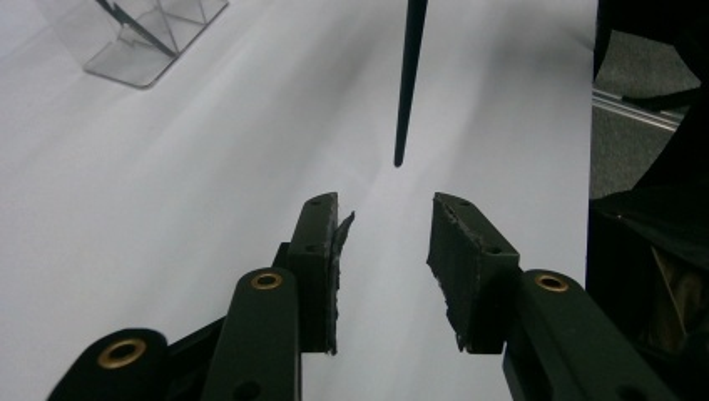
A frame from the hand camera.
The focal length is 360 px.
Seen from the camera, point (x=525, y=329) lies at a depth of 2.6 in.
Point (x=657, y=139) and point (x=84, y=161) are 62.2 in apart.
The real-world distance between point (x=298, y=107) and point (x=69, y=86) is approximately 6.7 in.
Taking depth into account, point (x=87, y=20) and point (x=515, y=378) are 12.7 in apart.
Point (x=298, y=107) has a depth from the camera of 10.7 in.
Along the camera's viewing axis, point (x=69, y=86) is 10.5 in out.
